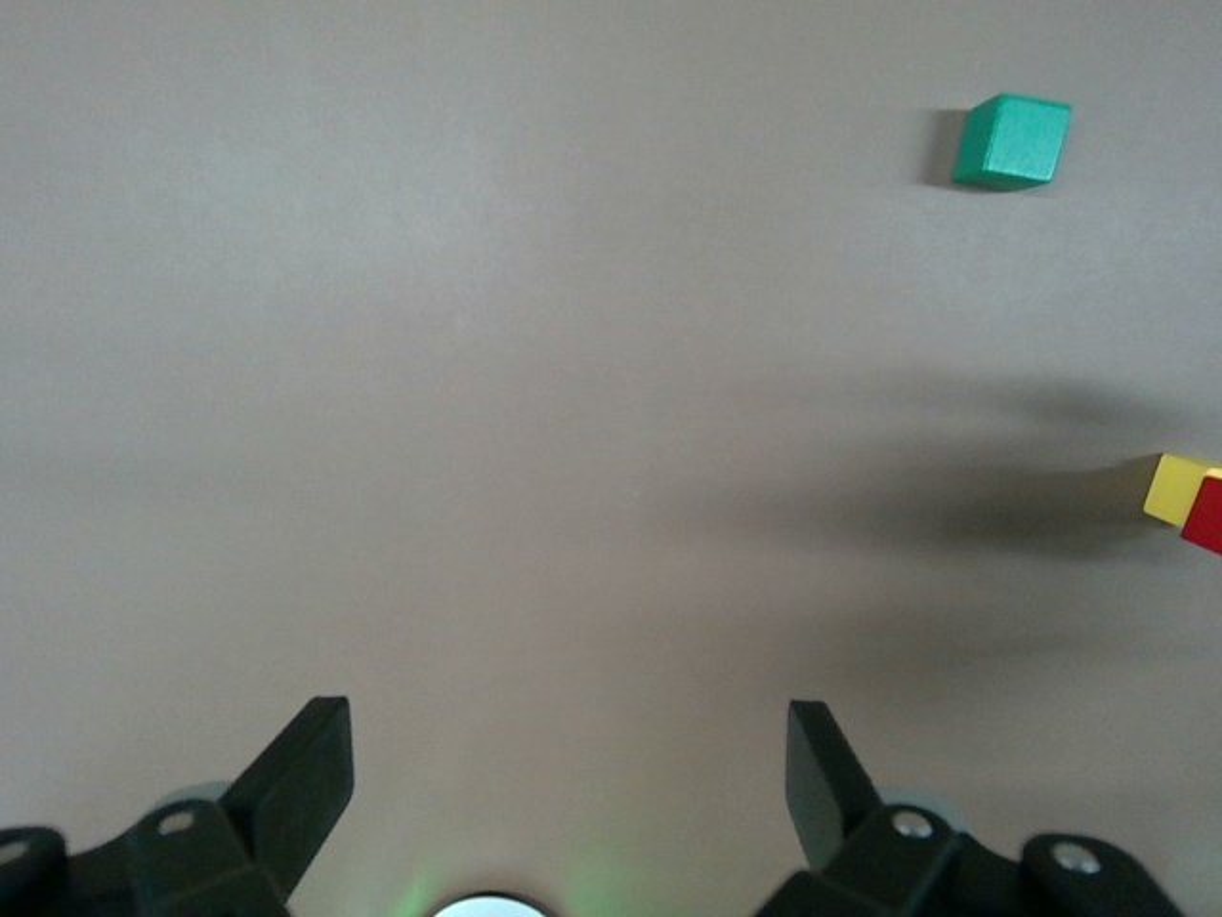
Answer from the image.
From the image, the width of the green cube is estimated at six centimetres.
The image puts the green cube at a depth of forty-nine centimetres.
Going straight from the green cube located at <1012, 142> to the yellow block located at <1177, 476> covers twenty-nine centimetres.
